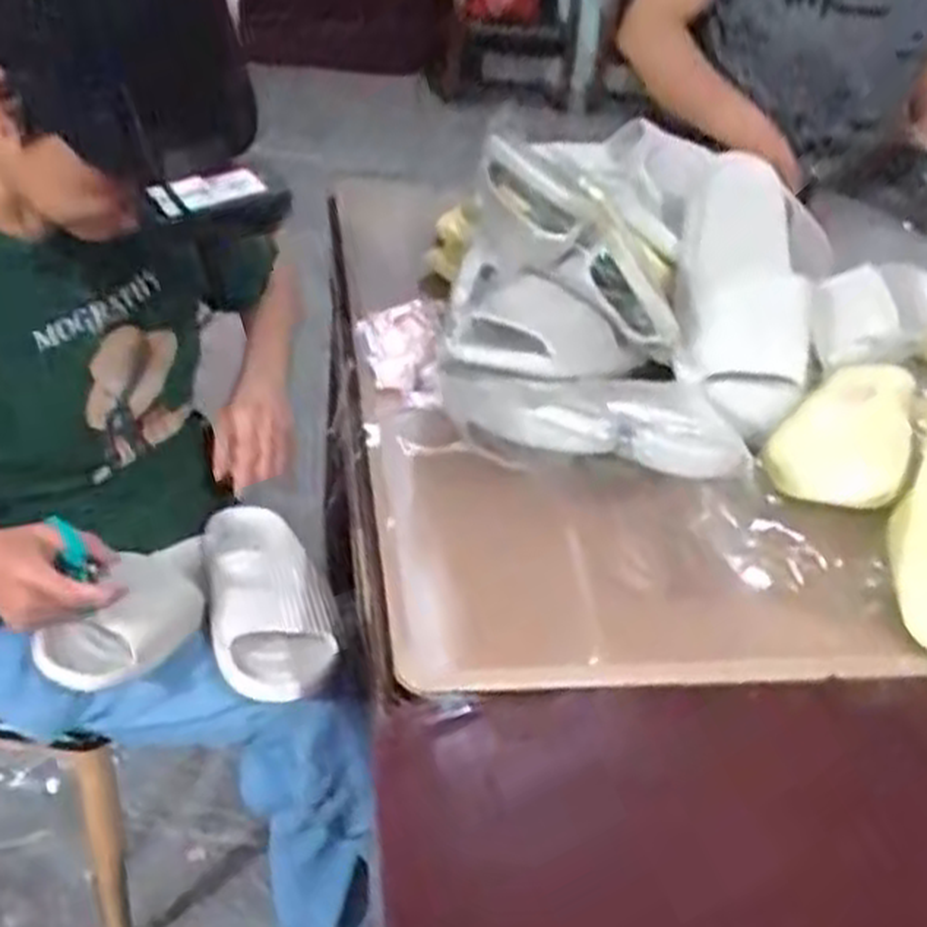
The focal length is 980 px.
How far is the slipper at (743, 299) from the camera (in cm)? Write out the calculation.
Edge pixels: (751, 155), (745, 440)
Actual span across the line of sight: about 26.9 cm
Span in the image = sqrt((751 - 745)^2 + (440 - 155)^2) = 285 px
Depth = focal length * actual span / span in the image = 980 * 26.9 / 285 = 92.5 cm
